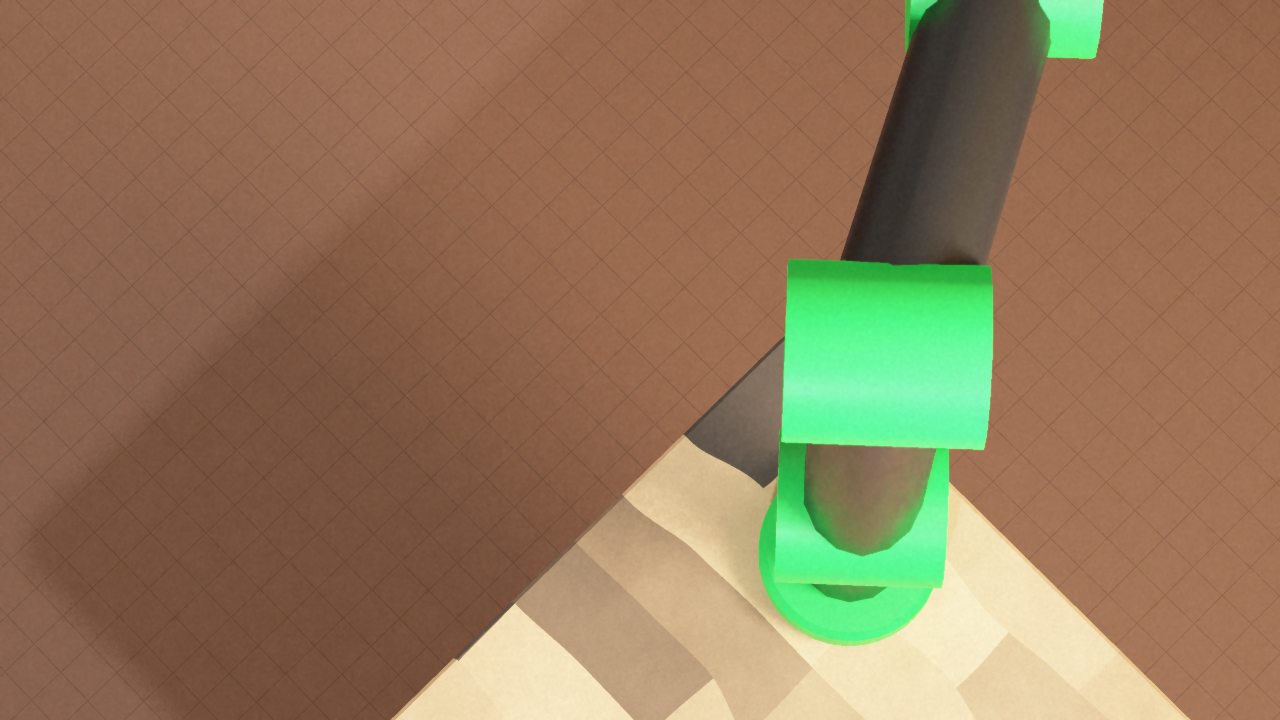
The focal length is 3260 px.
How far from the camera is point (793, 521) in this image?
143.3cm

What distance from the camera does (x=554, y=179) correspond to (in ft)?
7.850

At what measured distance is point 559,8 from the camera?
7.926ft

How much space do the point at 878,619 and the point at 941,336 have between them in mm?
443

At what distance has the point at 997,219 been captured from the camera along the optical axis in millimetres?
1245

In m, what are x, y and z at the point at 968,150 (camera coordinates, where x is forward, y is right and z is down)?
(1.234, 0.124, -0.079)

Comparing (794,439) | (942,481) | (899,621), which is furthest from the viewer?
(899,621)

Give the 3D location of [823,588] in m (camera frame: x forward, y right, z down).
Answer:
(1.585, 0.089, 0.111)

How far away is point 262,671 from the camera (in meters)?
2.335

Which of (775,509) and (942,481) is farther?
(775,509)

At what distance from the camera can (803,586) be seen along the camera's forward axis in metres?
1.608

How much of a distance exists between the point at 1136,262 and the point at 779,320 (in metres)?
0.262

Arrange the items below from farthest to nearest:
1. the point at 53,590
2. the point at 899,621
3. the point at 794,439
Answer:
the point at 53,590, the point at 899,621, the point at 794,439

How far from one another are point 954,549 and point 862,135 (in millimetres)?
791

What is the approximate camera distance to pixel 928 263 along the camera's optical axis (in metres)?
1.207

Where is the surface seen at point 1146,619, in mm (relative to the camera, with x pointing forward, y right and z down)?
(2321, 360, 185)

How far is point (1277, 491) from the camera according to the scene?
2.334m

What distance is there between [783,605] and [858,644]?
4.7 cm

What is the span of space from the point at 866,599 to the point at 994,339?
0.780 metres

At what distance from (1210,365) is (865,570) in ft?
3.165

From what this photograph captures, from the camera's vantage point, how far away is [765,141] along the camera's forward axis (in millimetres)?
2393

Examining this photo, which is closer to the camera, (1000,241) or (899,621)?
(899,621)

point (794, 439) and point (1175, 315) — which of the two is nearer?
point (794, 439)
